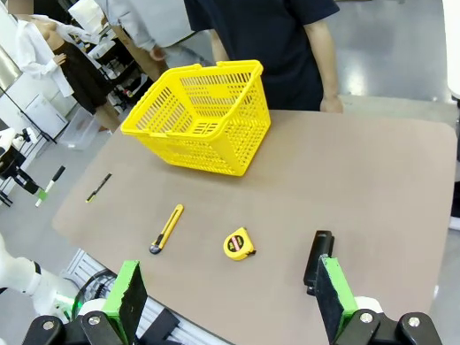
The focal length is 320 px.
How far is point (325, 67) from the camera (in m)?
0.92
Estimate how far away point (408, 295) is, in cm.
45.4
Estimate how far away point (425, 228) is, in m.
0.51
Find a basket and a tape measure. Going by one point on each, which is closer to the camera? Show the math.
Basket: pixel (202, 118), depth: about 100.3 cm
Tape measure: pixel (239, 248), depth: about 64.8 cm
Compare the depths: 64.8 < 100.3
Closer to the camera: tape measure
